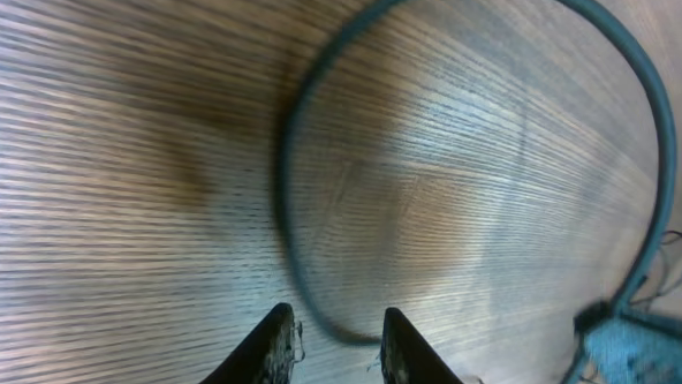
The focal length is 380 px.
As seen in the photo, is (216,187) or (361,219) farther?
(361,219)

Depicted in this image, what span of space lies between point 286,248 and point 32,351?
70 millimetres

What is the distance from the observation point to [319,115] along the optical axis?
0.361 feet

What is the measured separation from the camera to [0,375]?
0.090m

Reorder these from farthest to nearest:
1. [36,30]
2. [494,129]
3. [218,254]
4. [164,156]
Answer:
[494,129] > [218,254] > [164,156] > [36,30]

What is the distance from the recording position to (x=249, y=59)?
9.1 centimetres

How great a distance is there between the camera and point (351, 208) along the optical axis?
0.135 meters

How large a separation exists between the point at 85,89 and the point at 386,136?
0.283 ft

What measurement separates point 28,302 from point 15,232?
1.9 cm

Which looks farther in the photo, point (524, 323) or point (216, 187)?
point (524, 323)

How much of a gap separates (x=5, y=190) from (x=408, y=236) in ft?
0.434

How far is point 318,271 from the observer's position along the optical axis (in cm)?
13.9

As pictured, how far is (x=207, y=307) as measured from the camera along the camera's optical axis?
117 mm

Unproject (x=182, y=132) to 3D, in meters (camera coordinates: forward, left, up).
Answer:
(0.090, 0.038, 0.014)

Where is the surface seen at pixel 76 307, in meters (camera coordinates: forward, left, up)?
(0.093, 0.066, -0.029)

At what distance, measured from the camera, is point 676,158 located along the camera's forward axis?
38.1 centimetres

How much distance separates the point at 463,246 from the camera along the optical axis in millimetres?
196

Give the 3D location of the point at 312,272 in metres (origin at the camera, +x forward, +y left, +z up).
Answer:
(0.138, 0.010, -0.030)

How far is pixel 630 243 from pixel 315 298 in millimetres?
452

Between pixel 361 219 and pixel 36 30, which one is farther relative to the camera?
pixel 361 219

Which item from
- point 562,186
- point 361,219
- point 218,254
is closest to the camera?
point 218,254

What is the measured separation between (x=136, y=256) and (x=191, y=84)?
1.83 inches

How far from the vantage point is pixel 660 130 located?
12.20 inches
